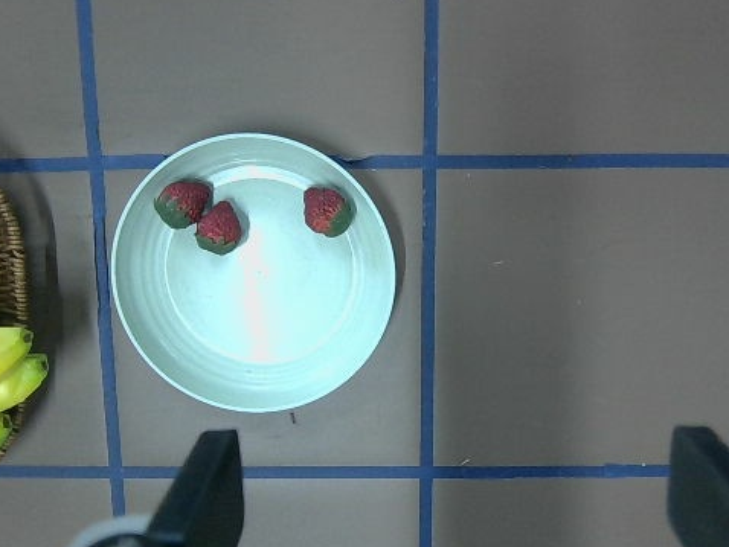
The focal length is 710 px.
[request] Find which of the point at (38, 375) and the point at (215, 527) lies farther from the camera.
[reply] The point at (38, 375).
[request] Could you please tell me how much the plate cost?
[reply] I'm sorry, but the price of the plate can't be determined from the photo.
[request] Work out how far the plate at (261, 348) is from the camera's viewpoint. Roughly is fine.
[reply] 53 cm.
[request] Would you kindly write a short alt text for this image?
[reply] Three strawberries on a pale round plate, seen from above on a grey surface with blue grid lines.
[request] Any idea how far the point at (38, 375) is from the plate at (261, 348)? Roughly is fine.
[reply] 15 cm.
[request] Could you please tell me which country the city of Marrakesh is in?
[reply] It is in Morocco.
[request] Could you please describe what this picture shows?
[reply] The picture shows a top-down view of a pale blue-green plate holding three strawberries on a grey surface marked with a grid of blue lines, with part of a wicker basket and some yellow-green fruit resembling bananas at the left edge and dark gripper fingers at the bottom.
